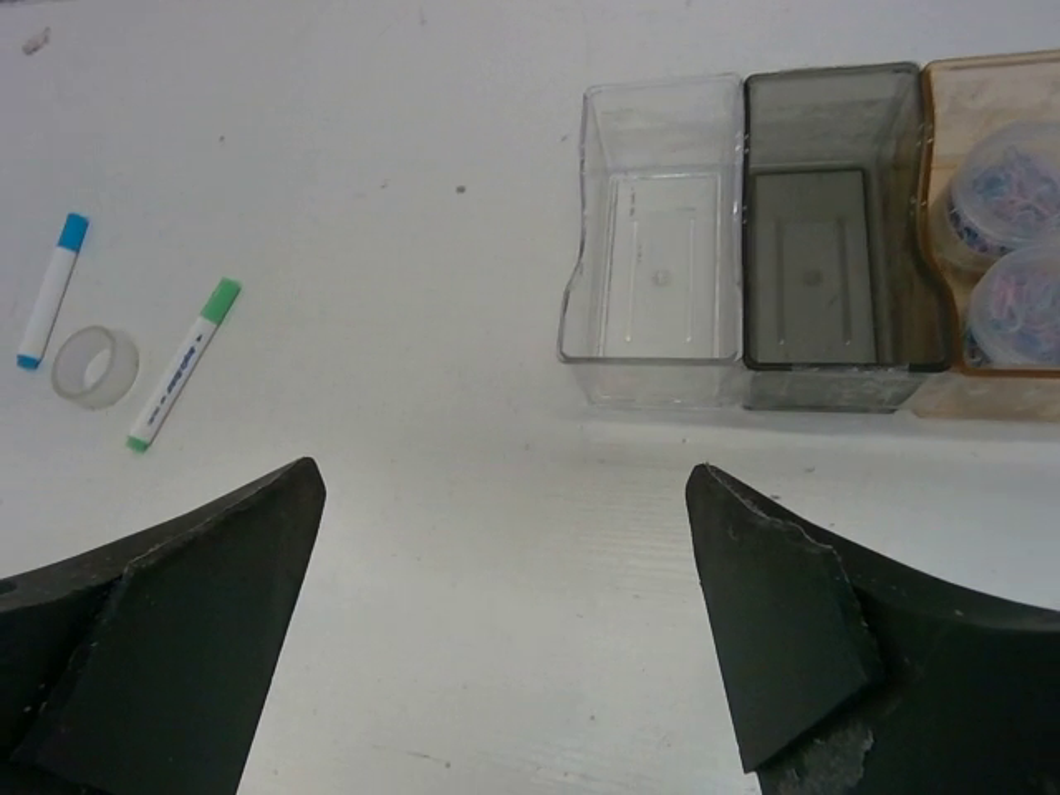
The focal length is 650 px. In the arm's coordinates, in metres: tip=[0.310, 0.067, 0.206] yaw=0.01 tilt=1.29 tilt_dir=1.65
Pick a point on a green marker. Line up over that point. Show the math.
Green marker: at (178, 371)
Where the gripper would land: (602, 583)
Gap right in the picture ~ -0.263 m
Gap up in the picture ~ 0.133 m
Picture right, in the arm's axes = (cos(yaw), sin(yaw)) = (cos(0.01), sin(0.01)) = (1.000, 0.010)
Picture up, in the arm's axes = (-sin(yaw), cos(yaw)) = (-0.010, 1.000)
Move = gap right * picture right + gap up * picture up = -0.263 * (1.000, 0.010) + 0.133 * (-0.010, 1.000) = (-0.264, 0.130) m
New position = tip + move = (0.310, 0.067) + (-0.264, 0.130) = (0.046, 0.197) m
Distance to move = sqrt((-0.264)**2 + 0.130**2) = 0.294 m
Lined up before the move (within 0.02 m)? 0.294 >= 0.02, so no
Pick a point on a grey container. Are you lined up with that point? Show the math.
Grey container: at (845, 307)
Where the gripper would land: (602, 583)
Gap right in the picture ~ 0.132 m
Gap up in the picture ~ 0.137 m
Picture right, in the arm's axes = (cos(yaw), sin(yaw)) = (cos(0.01), sin(0.01)) = (1.000, 0.010)
Picture up, in the arm's axes = (-sin(yaw), cos(yaw)) = (-0.010, 1.000)
Move = gap right * picture right + gap up * picture up = 0.132 * (1.000, 0.010) + 0.137 * (-0.010, 1.000) = (0.131, 0.138) m
New position = tip + move = (0.310, 0.067) + (0.131, 0.138) = (0.441, 0.205) m
Distance to move = sqrt(0.131**2 + 0.138**2) = 0.190 m
Lined up (within 0.02 m)? 0.190 >= 0.02, so no
